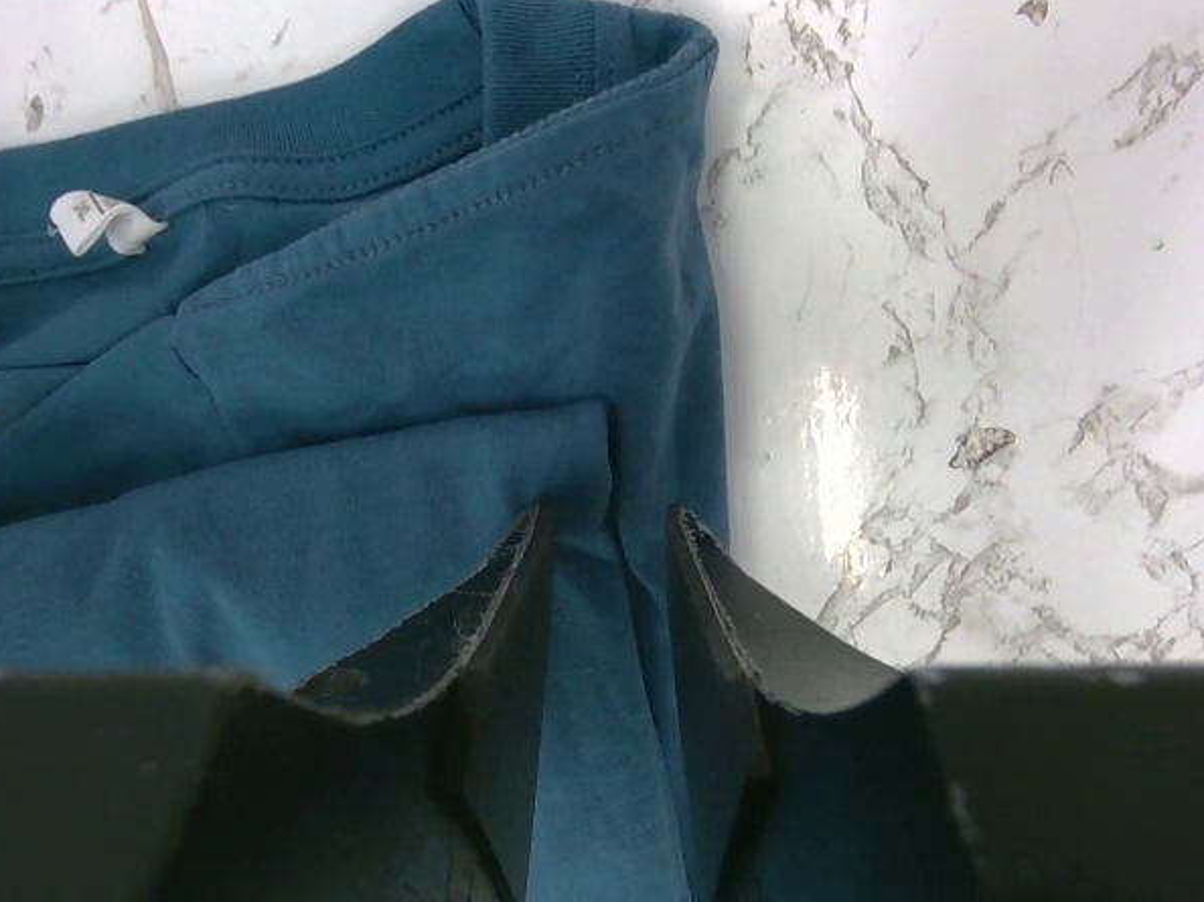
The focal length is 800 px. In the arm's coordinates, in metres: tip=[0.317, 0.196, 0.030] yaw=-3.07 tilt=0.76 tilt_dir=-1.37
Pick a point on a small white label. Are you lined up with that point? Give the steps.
Small white label: at (84, 217)
Spot straight below the gripper: (608, 528)
Offset right in the image ≈ -0.095 m
Offset up in the image ≈ 0.058 m
Image right, in the arm's axes = (cos(yaw), sin(yaw)) = (cos(-3.07), sin(-3.07)) = (-0.997, -0.072)
Image up, in the arm's axes = (-sin(yaw), cos(yaw)) = (0.072, -0.997)
Move = offset right × image right + offset up × image up = -0.095 × (-0.997, -0.072) + 0.058 × (0.072, -0.997) = (0.099, -0.051) m
New position = tip + move = (0.317, 0.196) + (0.099, -0.051) = (0.416, 0.145) m
Length of the move = √(0.099² + (-0.051)²) = 0.111 m
Lined up (within 0.02 m)? 0.111 ≥ 0.02, so no
